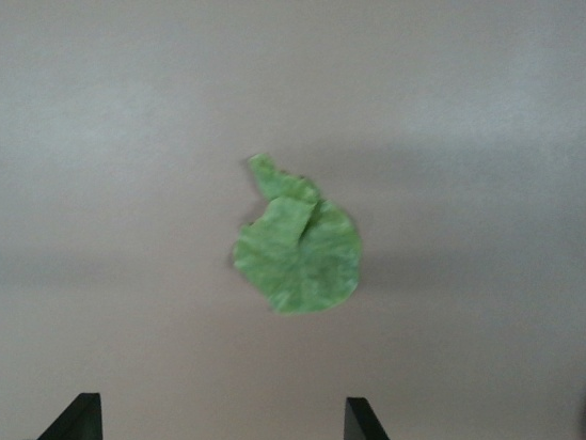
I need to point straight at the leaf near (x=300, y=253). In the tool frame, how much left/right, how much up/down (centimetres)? right by 5.5 / up by 5.1
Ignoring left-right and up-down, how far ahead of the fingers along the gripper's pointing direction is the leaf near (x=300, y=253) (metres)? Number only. 0.209
